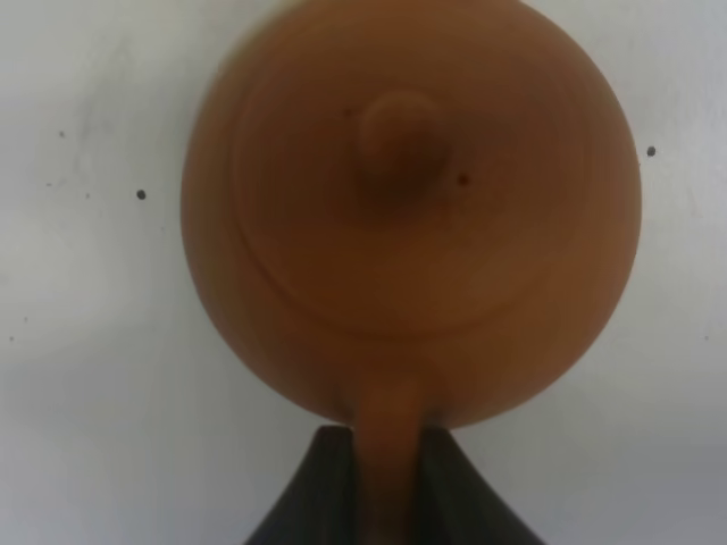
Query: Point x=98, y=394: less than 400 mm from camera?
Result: Yes.
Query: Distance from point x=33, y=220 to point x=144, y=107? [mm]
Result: 45
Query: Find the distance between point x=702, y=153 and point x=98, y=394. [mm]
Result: 170
